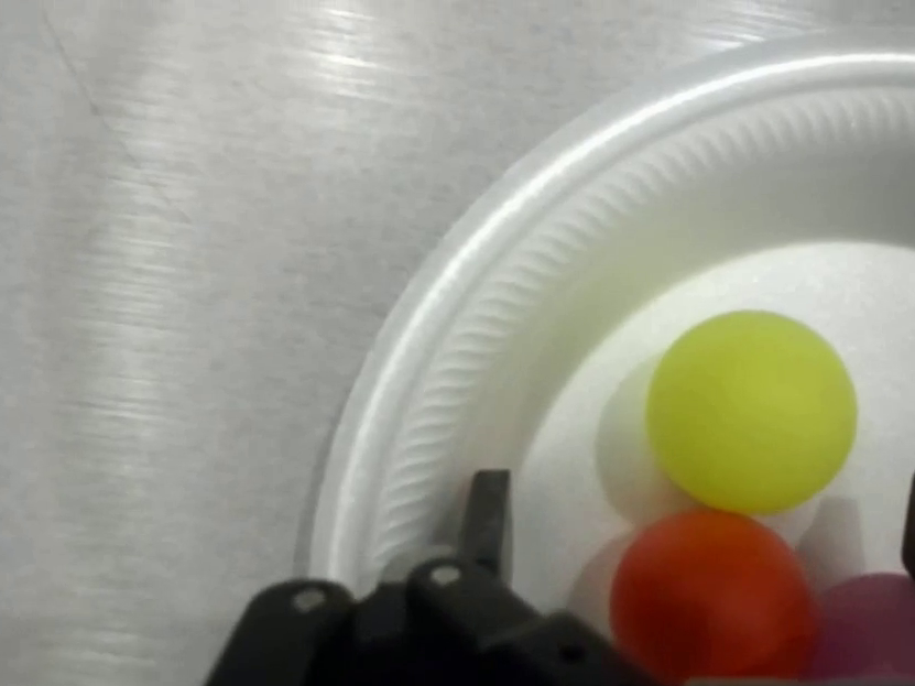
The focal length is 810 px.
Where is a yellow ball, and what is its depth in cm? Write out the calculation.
Position in the image: (751, 398)
Endpoints: (744, 512), (758, 311)
Size in pixels = √((758 − 744)² + (512 − 311)²) = 201 px
Real size ≈ 3.8 cm
Distance = focal length × real size / size in pixels = 810 × 3.8 / 201 = 15.3 cm
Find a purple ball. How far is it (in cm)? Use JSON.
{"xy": [888, 640], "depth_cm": 14.9}
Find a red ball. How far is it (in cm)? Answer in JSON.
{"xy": [711, 603], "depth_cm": 14.5}
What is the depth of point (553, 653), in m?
0.093
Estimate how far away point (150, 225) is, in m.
0.171
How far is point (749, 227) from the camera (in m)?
0.173
